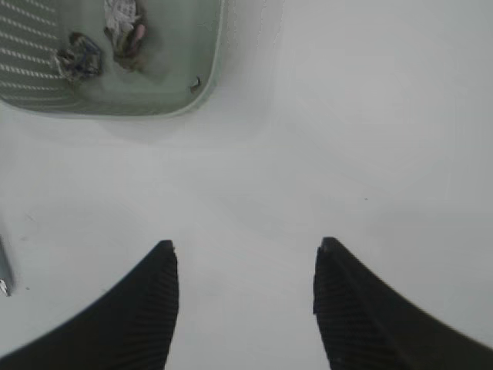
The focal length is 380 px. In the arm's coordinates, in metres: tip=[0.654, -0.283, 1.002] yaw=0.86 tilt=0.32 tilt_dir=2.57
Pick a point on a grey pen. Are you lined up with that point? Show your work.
Grey pen: pixel (5, 273)
Going straight down, the gripper lands at: (250, 173)
Offset right in the image: about -0.211 m
Offset up in the image: about -0.086 m
Image right, in the arm's axes = (cos(yaw), sin(yaw)) = (cos(0.86), sin(0.86)) = (0.652, 0.758)
Image up, in the arm's axes = (-sin(yaw), cos(yaw)) = (-0.758, 0.652)
Move = offset right * image right + offset up * image up = -0.211 * (0.652, 0.758) + (-0.086) * (-0.758, 0.652) = (-0.072, -0.216) m
Goal = tip + move = (0.654, -0.283) + (-0.072, -0.216) = (0.582, -0.499) m
Distance to move = sqrt((-0.072)^2 + (-0.216)^2) = 0.228 m
Lined up (within 0.02 m)? 0.228 >= 0.02, so no
